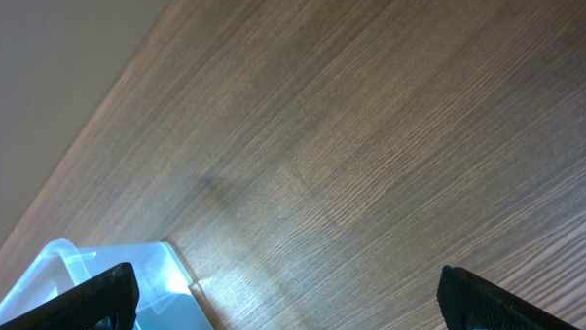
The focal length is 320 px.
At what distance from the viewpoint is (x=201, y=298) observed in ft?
1.277

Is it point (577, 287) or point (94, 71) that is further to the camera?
point (94, 71)

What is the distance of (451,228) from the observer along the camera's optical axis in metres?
0.288

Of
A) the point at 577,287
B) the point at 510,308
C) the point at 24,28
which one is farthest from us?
the point at 24,28

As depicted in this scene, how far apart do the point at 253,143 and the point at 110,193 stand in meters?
0.251

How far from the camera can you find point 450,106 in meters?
0.295

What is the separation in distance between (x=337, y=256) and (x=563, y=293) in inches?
7.44

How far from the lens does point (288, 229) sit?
0.351m

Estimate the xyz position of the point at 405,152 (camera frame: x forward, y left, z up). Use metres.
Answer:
(0.308, -0.110, 0.012)

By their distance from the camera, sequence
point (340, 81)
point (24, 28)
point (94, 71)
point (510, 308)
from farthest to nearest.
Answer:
point (94, 71), point (24, 28), point (340, 81), point (510, 308)

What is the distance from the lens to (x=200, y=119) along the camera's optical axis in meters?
0.412

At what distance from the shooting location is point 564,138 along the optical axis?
0.849 feet

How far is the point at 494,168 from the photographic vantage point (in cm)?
27.7

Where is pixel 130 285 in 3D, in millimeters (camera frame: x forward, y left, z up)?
(91, 47, -35)

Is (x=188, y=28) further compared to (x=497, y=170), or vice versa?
(x=188, y=28)

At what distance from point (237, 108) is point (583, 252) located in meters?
0.361

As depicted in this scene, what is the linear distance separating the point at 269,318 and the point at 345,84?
272 mm

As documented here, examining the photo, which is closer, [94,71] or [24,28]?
[24,28]

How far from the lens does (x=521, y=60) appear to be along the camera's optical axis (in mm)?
275

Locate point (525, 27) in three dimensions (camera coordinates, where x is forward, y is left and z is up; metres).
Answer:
(0.275, -0.207, 0.122)

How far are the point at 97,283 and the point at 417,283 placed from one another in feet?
0.939

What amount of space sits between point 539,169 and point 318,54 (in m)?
0.239

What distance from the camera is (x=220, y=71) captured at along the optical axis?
404 millimetres
